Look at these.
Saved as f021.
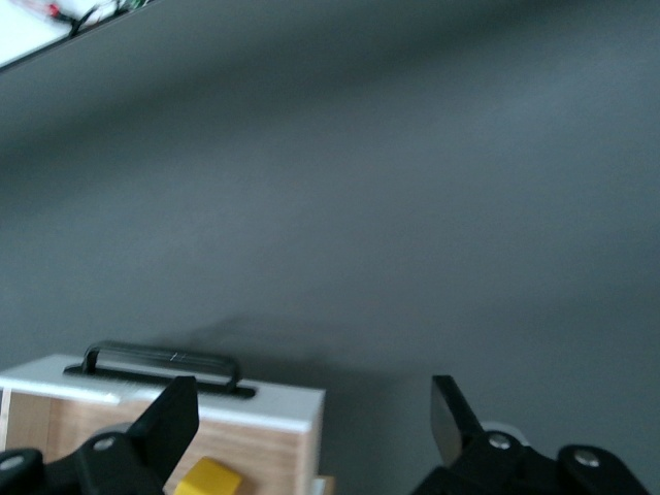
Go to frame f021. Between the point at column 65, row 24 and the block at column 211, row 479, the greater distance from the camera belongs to the point at column 65, row 24.
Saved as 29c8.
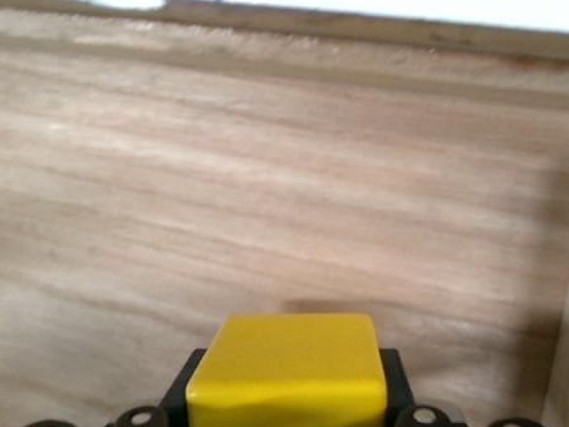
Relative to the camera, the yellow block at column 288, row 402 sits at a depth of 11 cm.
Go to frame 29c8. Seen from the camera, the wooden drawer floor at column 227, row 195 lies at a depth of 21 cm.
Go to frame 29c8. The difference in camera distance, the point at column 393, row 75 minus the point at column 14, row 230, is -7 cm.
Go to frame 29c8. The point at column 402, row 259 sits 20 cm from the camera.
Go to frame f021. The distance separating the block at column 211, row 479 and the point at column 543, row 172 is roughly 51 cm.
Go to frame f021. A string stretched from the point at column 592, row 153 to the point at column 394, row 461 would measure 45 cm.
